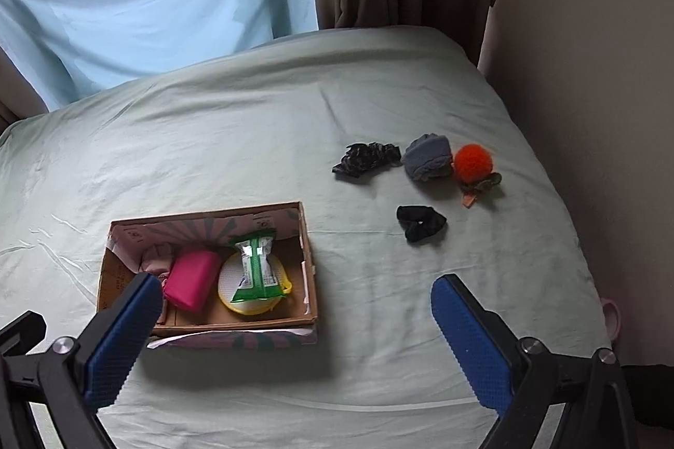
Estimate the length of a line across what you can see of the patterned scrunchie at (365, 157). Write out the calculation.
Real size ≈ 12.4 cm
Opposite edges: (332, 168), (398, 147)
Size in pixels = √((398 - 332)² + (168 - 147)²) = 69 px
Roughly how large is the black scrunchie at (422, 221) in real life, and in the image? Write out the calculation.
Real size ≈ 5.5 cm
Opposite edges: (415, 205), (430, 238)
Size in pixels = √((430 - 415)² + (238 - 205)²) = 36 px
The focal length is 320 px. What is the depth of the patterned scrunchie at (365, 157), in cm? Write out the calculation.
Depth = focal length · real size / size in pixels = 320 · 12.4 / 69 = 57.5 cm
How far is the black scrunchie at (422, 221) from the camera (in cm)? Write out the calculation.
Depth = focal length · real size / size in pixels = 320 · 5.5 / 36 = 48.9 cm
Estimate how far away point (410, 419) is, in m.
0.313
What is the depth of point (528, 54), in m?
0.614
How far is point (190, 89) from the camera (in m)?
0.717
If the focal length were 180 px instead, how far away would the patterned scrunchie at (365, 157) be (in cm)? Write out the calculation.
Depth = focal length · real size / size in pixels = 180 · 12.4 / 69 = 32.3 cm
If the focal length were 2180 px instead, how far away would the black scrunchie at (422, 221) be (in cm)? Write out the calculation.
Depth = focal length · real size / size in pixels = 2180 · 5.5 / 36 = 333.1 cm
